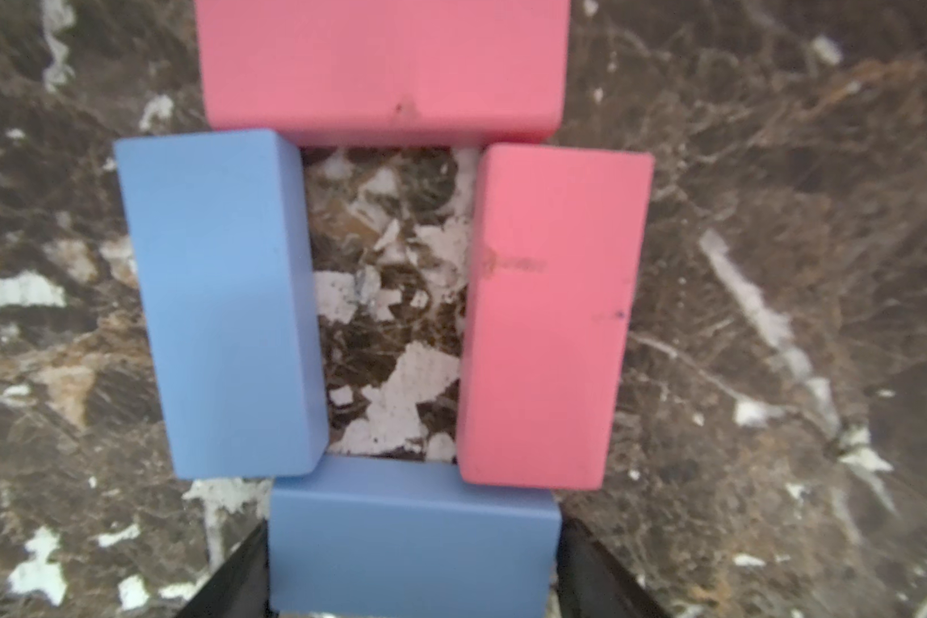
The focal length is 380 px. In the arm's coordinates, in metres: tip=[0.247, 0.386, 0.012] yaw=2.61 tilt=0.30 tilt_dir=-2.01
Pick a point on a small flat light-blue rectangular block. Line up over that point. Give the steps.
Small flat light-blue rectangular block: at (410, 567)
Spot straight below the gripper: (420, 542)
Gap right in the picture ≈ -0.002 m
Gap up in the picture ≈ 0.007 m (measured in the arm's xy plane; from this camera angle, the point appears below the landing spot)
Picture right, in the arm's axes = (cos(yaw), sin(yaw)) = (cos(2.61), sin(2.61)) = (-0.862, 0.507)
Picture up, in the arm's axes = (-sin(yaw), cos(yaw)) = (-0.507, -0.862)
Move = gap right × picture right + gap up × picture up = -0.002 × (-0.862, 0.507) + 0.007 × (-0.507, -0.862) = (-0.002, -0.007) m
New position = tip + move = (0.247, 0.386) + (-0.002, -0.007) = (0.245, 0.379) m
Distance to move = √((-0.002)² + (-0.007)²) = 0.007 m
Lined up before the move (within 0.02 m)? 0.007 < 0.02, so yes
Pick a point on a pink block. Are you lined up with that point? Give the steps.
Pink block: at (553, 320)
Spot straight below the gripper: (420, 542)
Gap right in the picture ≈ 0.024 m
Gap up in the picture ≈ 0.055 m
Picture right, in the arm's axes = (cos(yaw), sin(yaw)) = (cos(2.61), sin(2.61)) = (-0.862, 0.507)
Picture up, in the arm's axes = (-sin(yaw), cos(yaw)) = (-0.507, -0.862)
Move = gap right × picture right + gap up × picture up = 0.024 × (-0.862, 0.507) + 0.055 × (-0.507, -0.862) = (-0.049, -0.035) m
New position = tip + move = (0.247, 0.386) + (-0.049, -0.035) = (0.198, 0.351) m
Distance to move = √((-0.049)² + (-0.035)²) = 0.060 m
Lined up (within 0.02 m)? 0.060 ≥ 0.02, so no
